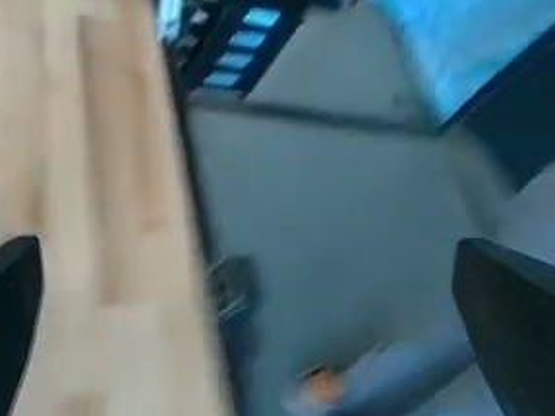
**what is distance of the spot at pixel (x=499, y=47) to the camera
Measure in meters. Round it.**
Roughly 2.39 m.

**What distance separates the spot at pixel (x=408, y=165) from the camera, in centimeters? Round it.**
Looks like 228 cm.

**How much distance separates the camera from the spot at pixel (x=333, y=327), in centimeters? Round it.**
Depth: 174 cm.

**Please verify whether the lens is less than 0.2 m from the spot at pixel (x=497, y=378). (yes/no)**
yes

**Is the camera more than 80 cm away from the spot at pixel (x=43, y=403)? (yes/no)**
no

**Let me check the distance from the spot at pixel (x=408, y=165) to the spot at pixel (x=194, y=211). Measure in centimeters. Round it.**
approx 177 cm

